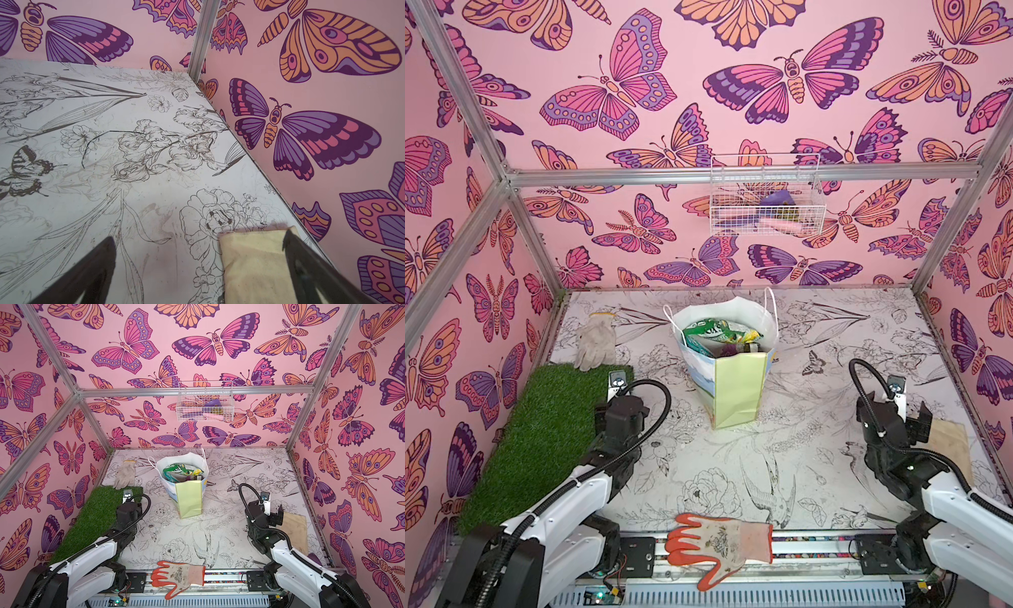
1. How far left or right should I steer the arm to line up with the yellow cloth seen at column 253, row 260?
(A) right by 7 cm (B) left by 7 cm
A
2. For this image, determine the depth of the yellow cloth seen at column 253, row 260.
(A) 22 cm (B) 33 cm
A
